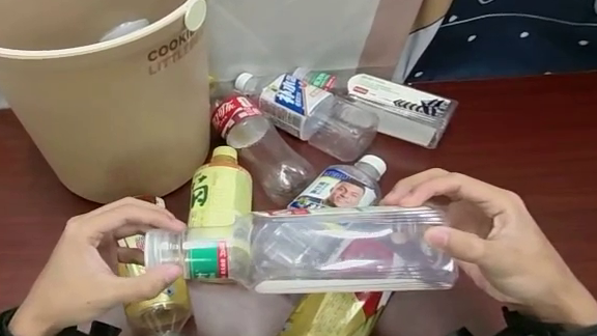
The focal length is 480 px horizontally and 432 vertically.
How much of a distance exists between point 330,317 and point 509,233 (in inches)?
6.59

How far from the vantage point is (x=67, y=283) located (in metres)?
0.306

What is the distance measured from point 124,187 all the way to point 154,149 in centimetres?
7.1

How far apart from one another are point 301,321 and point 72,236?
22.7 cm

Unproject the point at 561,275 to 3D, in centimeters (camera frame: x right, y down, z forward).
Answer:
(15.7, 7.3, 35.9)

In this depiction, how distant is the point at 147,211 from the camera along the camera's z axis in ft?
1.090

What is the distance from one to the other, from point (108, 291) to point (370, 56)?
526 mm

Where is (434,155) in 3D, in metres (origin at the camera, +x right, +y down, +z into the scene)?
(0.163, -0.019, 0.669)

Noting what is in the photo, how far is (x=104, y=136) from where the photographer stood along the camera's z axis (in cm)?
44.7

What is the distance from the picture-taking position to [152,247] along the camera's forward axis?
33.1 centimetres

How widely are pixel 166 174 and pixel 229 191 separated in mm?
84

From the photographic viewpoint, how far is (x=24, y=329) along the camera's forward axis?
0.305 m

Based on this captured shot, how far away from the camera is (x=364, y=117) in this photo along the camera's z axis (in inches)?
24.52

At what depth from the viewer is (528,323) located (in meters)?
0.383

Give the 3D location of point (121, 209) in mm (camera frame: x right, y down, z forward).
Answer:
(-124, 34, 327)

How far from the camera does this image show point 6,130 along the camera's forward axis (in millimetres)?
646

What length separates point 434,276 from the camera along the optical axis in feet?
1.245
